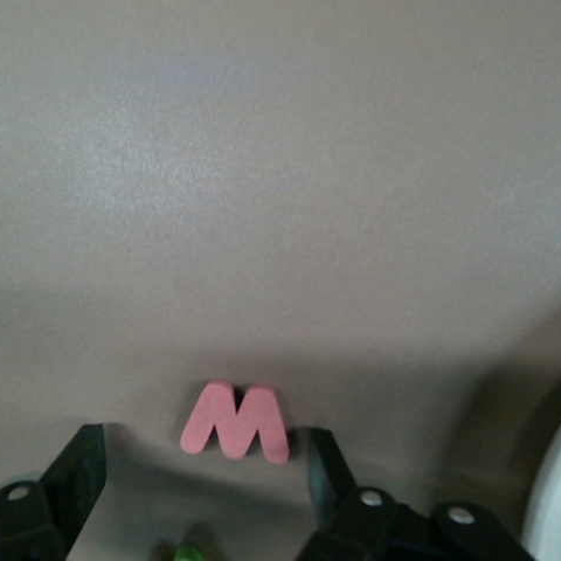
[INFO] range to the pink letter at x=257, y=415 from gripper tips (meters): 0.028
